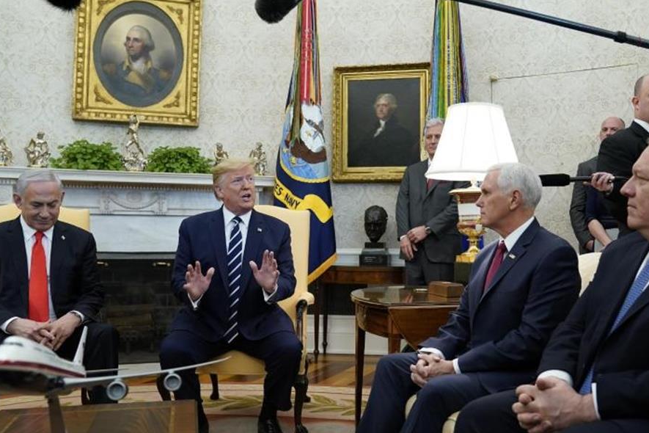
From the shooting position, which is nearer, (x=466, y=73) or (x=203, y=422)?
(x=203, y=422)

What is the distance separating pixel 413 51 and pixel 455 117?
122 inches

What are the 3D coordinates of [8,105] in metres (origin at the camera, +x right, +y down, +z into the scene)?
(-2.92, -1.02, 6.03)

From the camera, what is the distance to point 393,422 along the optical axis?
2632mm

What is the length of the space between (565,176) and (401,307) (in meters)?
0.99

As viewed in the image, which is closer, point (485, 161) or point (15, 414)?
point (15, 414)

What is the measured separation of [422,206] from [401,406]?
293 cm

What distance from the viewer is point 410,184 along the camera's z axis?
5.56 metres

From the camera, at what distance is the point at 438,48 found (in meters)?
5.79

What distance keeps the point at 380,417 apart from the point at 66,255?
79.7 inches

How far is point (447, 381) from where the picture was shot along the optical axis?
7.97 ft

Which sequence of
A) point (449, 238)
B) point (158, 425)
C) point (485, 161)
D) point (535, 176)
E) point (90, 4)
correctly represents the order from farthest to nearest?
point (90, 4), point (449, 238), point (485, 161), point (535, 176), point (158, 425)

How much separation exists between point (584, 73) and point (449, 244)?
2262 mm

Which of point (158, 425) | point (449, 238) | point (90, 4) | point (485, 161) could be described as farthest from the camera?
point (90, 4)

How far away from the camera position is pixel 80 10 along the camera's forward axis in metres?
6.12

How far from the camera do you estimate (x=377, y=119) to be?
637 centimetres

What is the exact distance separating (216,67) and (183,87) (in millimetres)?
406

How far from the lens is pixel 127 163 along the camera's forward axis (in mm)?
5925

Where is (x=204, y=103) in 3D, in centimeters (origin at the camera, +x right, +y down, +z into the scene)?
(-118, -111, 645)

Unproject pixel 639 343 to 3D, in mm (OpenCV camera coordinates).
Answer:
(907, 366, 1878)

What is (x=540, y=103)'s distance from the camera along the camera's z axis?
20.1 ft

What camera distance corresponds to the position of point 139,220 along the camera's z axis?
5.87 meters

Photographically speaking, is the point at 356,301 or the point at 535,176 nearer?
the point at 535,176
